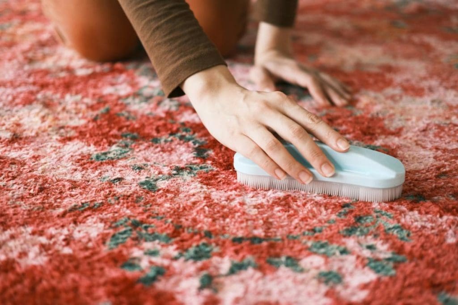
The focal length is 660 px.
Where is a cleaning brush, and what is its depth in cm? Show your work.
Position in the image: (346, 177)
Opposite edges: (237, 172), (404, 176)
Span in the image = sqrt((404 - 237)^2 + (176 - 172)^2) = 167 px
Actual span ≈ 17.0 cm
Depth = focal length * actual span / span in the image = 660 * 17.0 / 167 = 67.2 cm
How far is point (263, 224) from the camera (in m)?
0.655
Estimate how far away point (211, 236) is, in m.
0.641
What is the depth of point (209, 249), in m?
0.626
